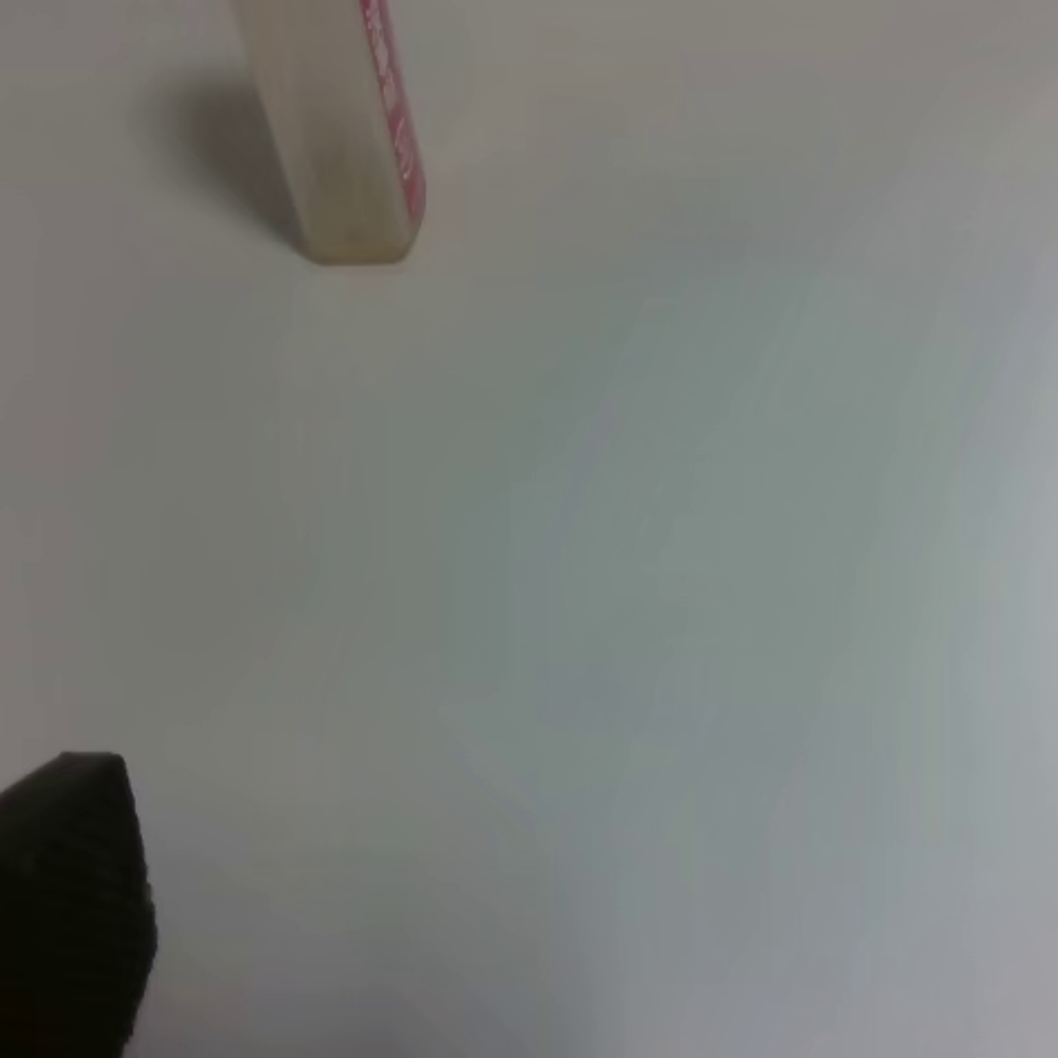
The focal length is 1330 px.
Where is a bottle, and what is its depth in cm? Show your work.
Location: (320, 49)
Edge pixels: (274, 136), (406, 108)
Size in the image = √((406 - 274)² + (136 - 108)²) = 135 px
Actual size ≈ 4.7 cm
Depth = focal length × actual size / size in the image = 1330 × 4.7 / 135 = 46.3 cm
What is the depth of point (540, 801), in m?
0.360
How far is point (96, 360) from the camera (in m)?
0.465
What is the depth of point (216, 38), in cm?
58.5
